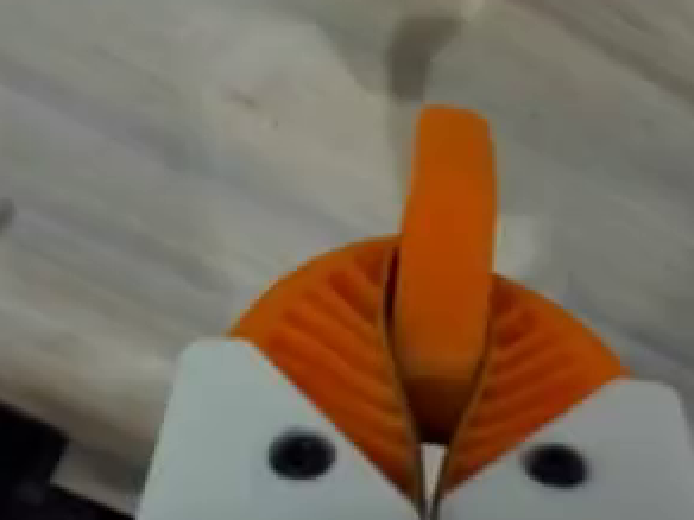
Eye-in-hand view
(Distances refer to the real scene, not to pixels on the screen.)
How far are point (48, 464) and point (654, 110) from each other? 30 cm
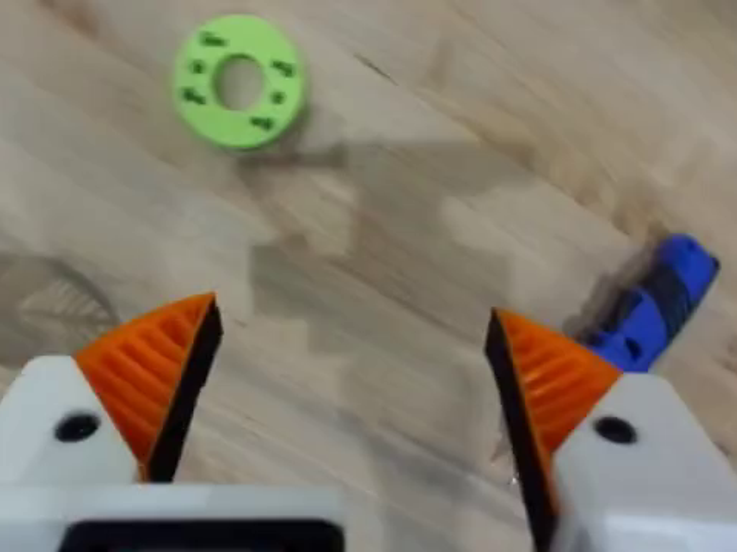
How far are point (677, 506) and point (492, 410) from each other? 36 cm
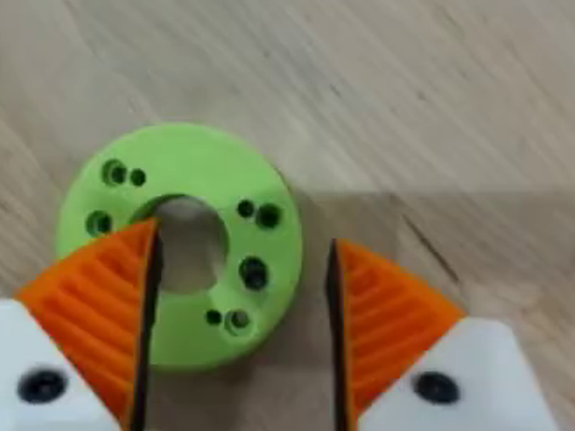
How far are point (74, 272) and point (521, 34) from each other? 19 cm
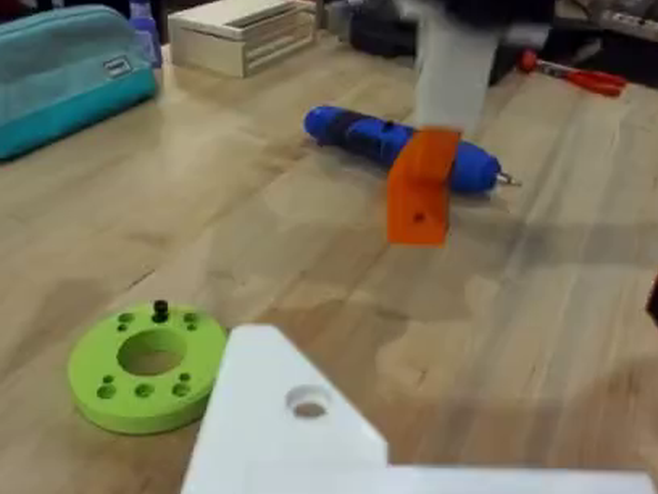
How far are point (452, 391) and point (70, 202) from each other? 35 cm
